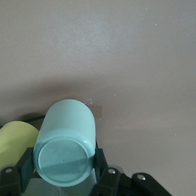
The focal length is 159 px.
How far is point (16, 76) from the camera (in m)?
0.276
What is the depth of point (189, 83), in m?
0.292
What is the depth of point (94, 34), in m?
0.266
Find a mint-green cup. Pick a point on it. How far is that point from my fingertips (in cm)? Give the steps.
Where the fingertips would meet: pixel (65, 156), depth ≈ 16.4 cm
Mint-green cup: pixel (65, 143), depth ≈ 13.5 cm
Forward = object depth − fingertip depth = 13.5 − 16.4 = -2.9 cm
Right of the fingertips ≈ 0.2 cm
Down from the fingertips ≈ -2.2 cm
Straight-line distance = √(forward² + right² + down²) = √((-2.9)² + 0.2² + (-2.2)²) = 3.6 cm
